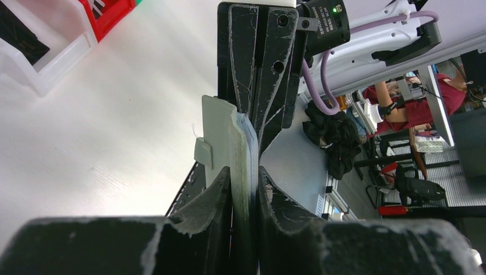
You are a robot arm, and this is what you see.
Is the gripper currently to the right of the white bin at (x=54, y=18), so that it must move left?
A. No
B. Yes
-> B
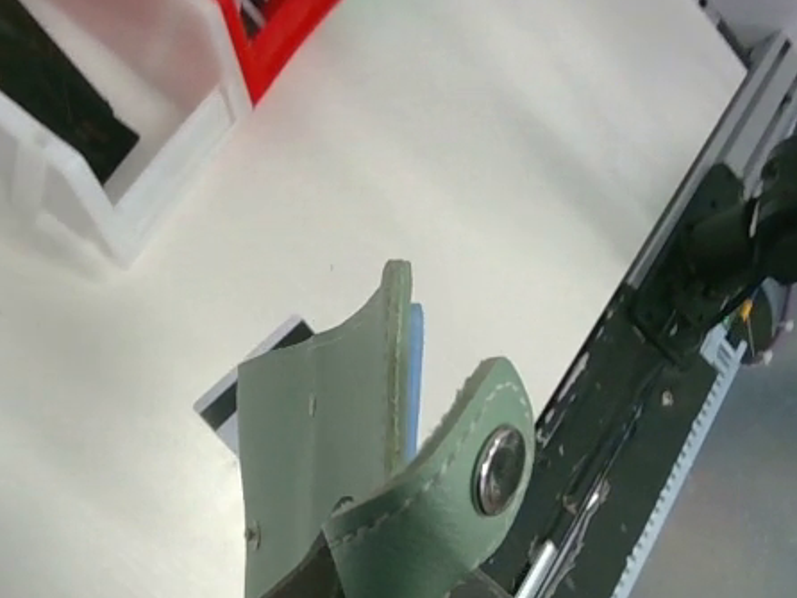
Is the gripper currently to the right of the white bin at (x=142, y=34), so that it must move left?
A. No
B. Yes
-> B
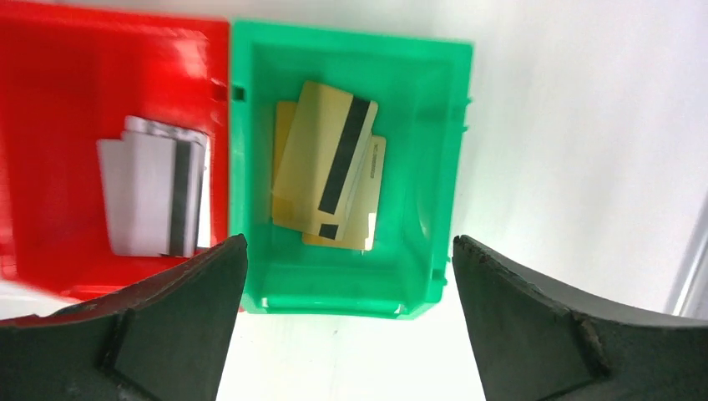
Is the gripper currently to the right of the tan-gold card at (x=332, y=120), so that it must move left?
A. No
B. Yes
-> B
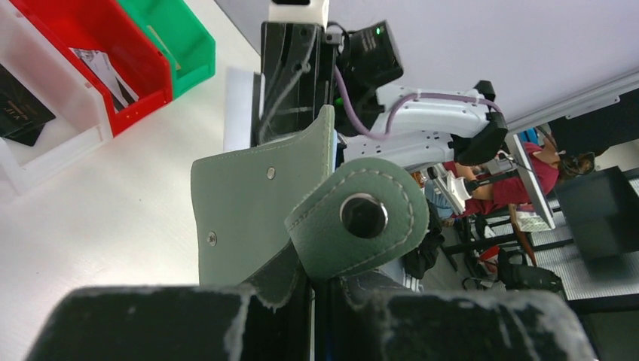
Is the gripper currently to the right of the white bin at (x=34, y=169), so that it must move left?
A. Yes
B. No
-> A
